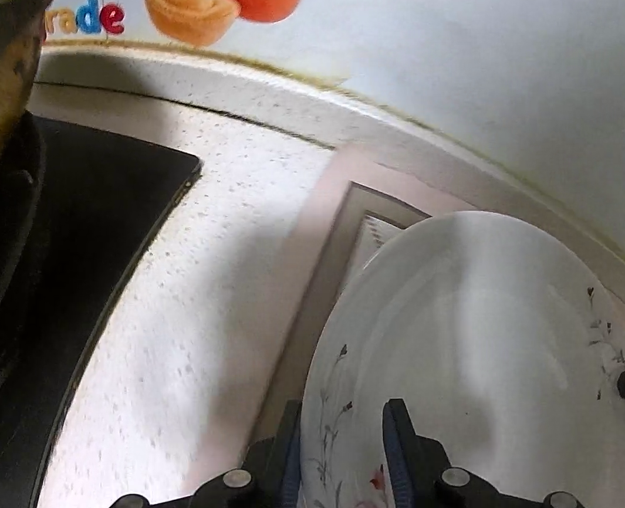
**Using depth, how far is the spot at column 319, row 78 from the white wall seen at column 517, row 64?**
15.2 cm.

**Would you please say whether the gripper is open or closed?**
The gripper is open, with a gap between its two fingers.

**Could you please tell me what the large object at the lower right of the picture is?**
A white floral plate

**Judging from the image, how far is the speckled white counter seen at column 200, row 305 from the spot at column 524, row 255?**
18.5 cm.

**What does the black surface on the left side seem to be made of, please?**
It seems to be made of smooth, dark glass.

**Estimate how far from the lens the spot at column 519, row 372 is.**
16.0 cm.

**So how far away from us is the white wall seen at column 517, row 64 in this picture?**
19.9 cm.

